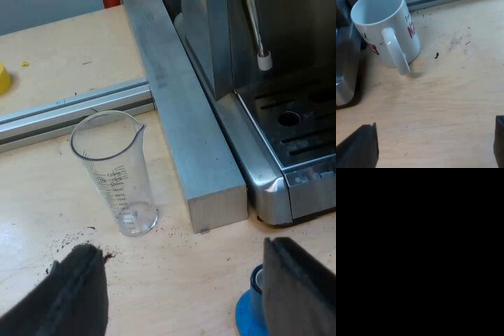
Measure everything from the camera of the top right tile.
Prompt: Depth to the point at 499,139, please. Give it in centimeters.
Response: 10.1 cm

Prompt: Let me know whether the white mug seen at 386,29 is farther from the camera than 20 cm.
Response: yes

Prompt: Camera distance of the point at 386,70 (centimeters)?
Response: 37.2 cm

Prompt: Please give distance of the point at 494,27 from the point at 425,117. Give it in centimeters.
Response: 19.2 cm

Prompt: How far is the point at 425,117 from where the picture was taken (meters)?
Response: 0.302 m

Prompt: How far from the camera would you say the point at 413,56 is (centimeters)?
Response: 36.4 cm

